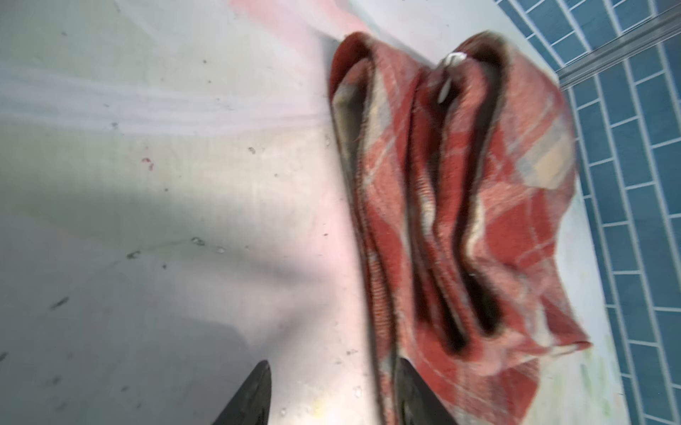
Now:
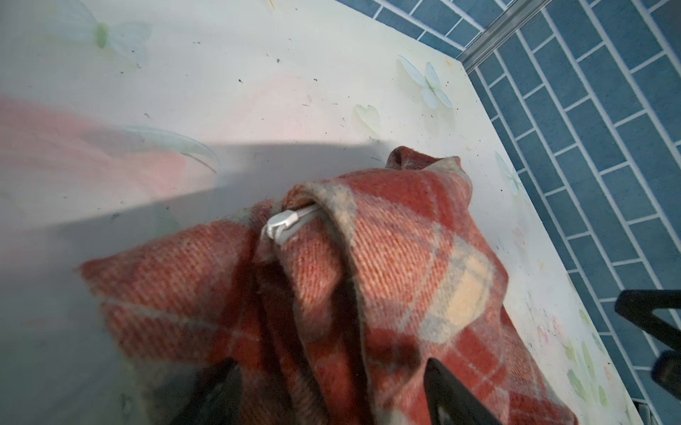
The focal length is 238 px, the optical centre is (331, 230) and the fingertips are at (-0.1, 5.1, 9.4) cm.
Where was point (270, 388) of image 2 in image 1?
[401, 177]
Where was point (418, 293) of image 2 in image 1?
[527, 132]
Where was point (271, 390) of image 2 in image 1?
[401, 178]
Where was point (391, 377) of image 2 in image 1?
[495, 174]
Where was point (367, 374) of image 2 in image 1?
[479, 163]
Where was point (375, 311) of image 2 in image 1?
[506, 116]
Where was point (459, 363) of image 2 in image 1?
[525, 221]
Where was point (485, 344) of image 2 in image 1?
[549, 215]
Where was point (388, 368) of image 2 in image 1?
[497, 166]
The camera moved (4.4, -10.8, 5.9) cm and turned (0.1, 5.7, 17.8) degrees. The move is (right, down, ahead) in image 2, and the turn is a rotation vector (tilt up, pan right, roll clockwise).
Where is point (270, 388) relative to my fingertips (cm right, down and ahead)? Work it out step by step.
In image 1: (401, 177)
Lens distortion: small
With the camera's turn undone = (401, 177) rotated by (-0.1, -5.7, -17.8) degrees = (357, 164)
Parallax in y = 164 − 388 = -224 px
Pixels from centre = 164 − 230 = -66 px
Depth = (focal length × move down − pixels from centre × move ahead) ÷ parallax = (238 × (-10.8) − (-66) × 5.9) ÷ (-224) = (-2570.4 − (-389.4)) ÷ (-224) = -2181 ÷ (-224) = 9.7 cm
Right of the camera ≈ -2.5 cm
Down from the camera ≈ 6.0 cm
From the fingertips = (right, down, depth) − fingertips = (-2.5, 6.0, 9.7) − (-0.1, 5.1, 9.4) = (-2.4, 0.9, 0.3) cm
Between the fingers? maybe
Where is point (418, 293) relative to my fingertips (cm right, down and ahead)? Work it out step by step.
In image 1: (527, 132)
Lens distortion: small
With the camera's turn undone = (527, 132) rotated by (-0.1, -5.7, -17.8) degrees = (455, 91)
Parallax in y = 91 − 293 = -202 px
Pixels from centre = 91 − 230 = -139 px
Depth = (focal length × move down − pixels from centre × move ahead) ÷ parallax = (238 × (-10.8) − (-139) × 5.9) ÷ (-202) = (-2570.4 − (-820.1)) ÷ (-202) = -1750.3 ÷ (-202) = 8.7 cm
Right of the camera ≈ 3.2 cm
Down from the camera ≈ 2.1 cm
From the fingertips = (right, down, depth) − fingertips = (3.2, 2.1, 8.7) − (-0.1, 5.1, 9.4) = (3.3, -3.0, -0.7) cm
Between the fingers? no
